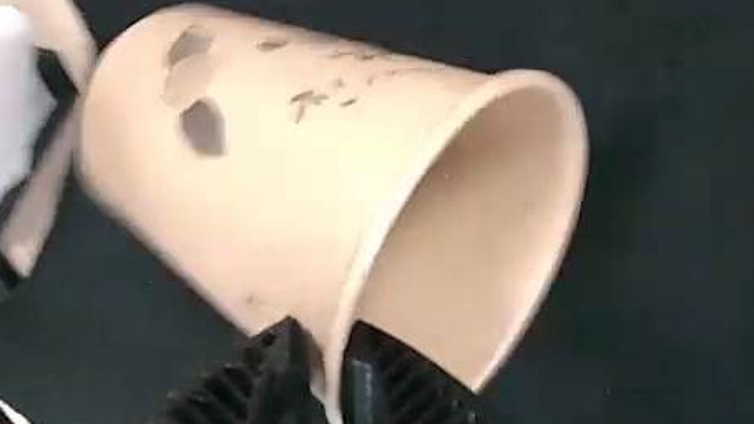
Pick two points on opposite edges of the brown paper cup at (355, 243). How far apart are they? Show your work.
Physical size ≈ 12.3 cm
Edge pixels: (93, 192), (548, 281)
Size in the image = √((548 − 93)² + (281 − 192)²) = 464 px
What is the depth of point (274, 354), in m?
0.12
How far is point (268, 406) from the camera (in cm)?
11.5
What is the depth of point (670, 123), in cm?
20.4
